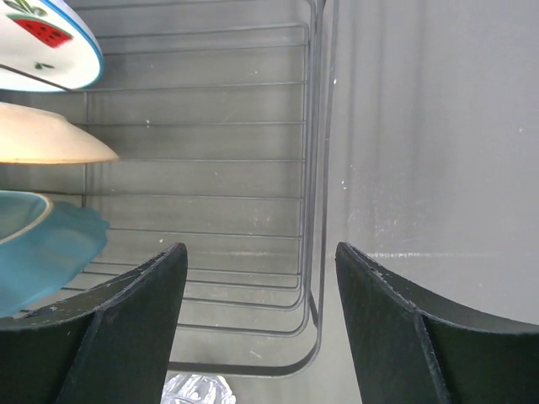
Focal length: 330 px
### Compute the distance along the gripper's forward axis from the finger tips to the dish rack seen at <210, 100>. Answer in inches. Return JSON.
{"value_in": 6.9}

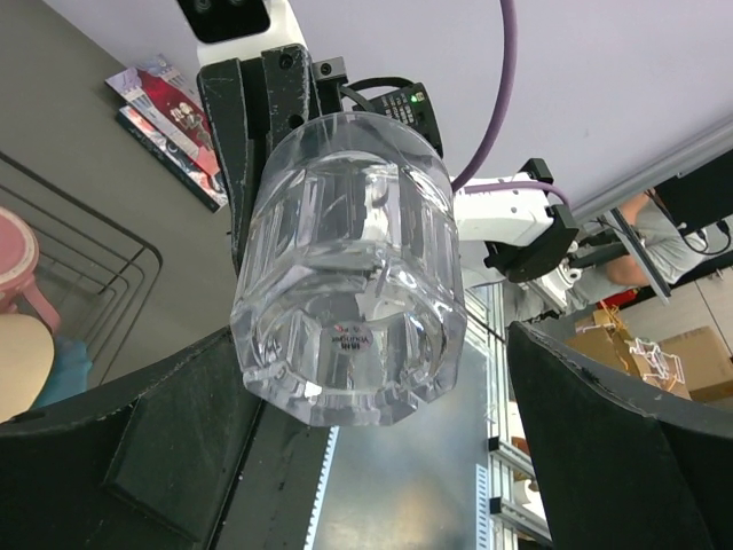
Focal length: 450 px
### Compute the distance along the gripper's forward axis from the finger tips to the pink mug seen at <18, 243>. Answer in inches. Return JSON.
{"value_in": 7.0}

